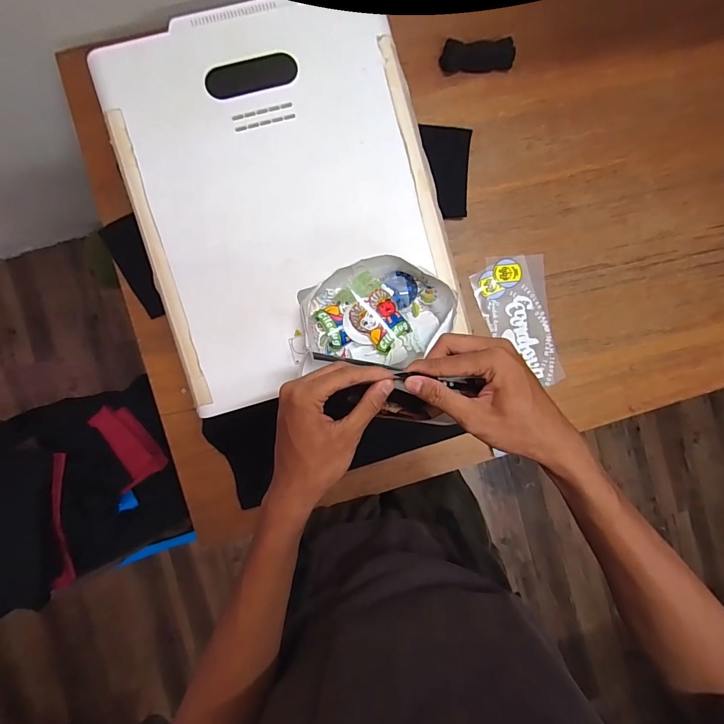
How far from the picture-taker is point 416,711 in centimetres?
25.4

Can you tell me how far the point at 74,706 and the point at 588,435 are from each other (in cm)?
223.9

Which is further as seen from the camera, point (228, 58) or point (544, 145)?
point (544, 145)

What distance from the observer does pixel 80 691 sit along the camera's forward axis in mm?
1490

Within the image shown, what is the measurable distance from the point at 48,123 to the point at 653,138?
174.9 centimetres

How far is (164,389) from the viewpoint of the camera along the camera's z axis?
0.688 metres

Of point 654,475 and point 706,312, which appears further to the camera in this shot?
point 654,475

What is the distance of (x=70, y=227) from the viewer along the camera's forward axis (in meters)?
1.553

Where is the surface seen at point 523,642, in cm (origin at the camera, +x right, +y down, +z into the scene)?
(13.2, 22.8, 31.8)

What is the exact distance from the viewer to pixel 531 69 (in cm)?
72.2

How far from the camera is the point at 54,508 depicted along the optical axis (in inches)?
28.15

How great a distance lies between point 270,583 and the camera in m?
0.327

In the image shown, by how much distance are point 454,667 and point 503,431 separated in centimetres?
17.8

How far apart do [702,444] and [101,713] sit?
262.6 cm

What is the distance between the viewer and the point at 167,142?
0.521m

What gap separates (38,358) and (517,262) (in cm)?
161.9

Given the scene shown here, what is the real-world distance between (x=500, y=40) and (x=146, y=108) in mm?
609

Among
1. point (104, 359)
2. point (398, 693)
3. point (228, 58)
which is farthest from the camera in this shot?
point (104, 359)

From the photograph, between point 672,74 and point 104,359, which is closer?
point 672,74

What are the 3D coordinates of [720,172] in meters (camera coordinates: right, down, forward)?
(0.691, -0.365, 0.752)

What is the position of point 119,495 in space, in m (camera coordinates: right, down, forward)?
(-0.514, 0.283, 0.830)

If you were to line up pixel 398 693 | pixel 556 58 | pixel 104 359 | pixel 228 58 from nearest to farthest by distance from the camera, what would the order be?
pixel 398 693, pixel 228 58, pixel 556 58, pixel 104 359

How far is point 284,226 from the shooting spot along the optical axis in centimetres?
53.3
